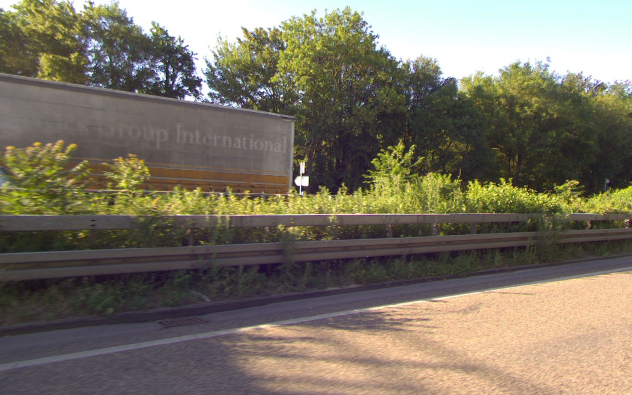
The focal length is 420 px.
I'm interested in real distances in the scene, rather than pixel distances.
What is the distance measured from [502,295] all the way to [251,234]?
403 centimetres

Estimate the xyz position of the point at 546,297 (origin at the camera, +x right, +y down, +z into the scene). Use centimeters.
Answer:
(350, 148, 674)

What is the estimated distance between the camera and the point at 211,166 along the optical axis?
1403 centimetres

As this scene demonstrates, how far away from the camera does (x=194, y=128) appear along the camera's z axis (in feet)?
44.9

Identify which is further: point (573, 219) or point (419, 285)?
point (573, 219)

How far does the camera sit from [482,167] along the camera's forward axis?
4491 cm

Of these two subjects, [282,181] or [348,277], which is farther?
[282,181]

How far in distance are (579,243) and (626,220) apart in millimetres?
4584

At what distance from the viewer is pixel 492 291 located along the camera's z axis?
726 centimetres

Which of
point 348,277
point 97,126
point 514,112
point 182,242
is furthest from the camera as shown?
point 514,112

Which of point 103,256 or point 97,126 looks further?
point 97,126

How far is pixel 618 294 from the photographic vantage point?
728 centimetres

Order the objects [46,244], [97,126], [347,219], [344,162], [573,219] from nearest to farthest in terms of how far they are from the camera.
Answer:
[46,244] < [347,219] < [97,126] < [573,219] < [344,162]

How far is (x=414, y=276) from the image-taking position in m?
7.83

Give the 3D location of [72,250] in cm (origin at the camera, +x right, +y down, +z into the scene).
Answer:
(-293, 61, 487)

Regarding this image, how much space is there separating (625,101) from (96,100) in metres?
64.0

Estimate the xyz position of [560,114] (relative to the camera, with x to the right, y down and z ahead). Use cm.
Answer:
(2470, -807, 4474)

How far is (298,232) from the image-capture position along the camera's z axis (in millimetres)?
7011

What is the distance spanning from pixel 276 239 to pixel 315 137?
395 inches

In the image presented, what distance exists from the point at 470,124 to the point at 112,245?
37.7 meters

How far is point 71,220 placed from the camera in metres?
5.01

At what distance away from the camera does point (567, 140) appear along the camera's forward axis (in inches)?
1878

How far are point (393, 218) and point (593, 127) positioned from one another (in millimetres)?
51587
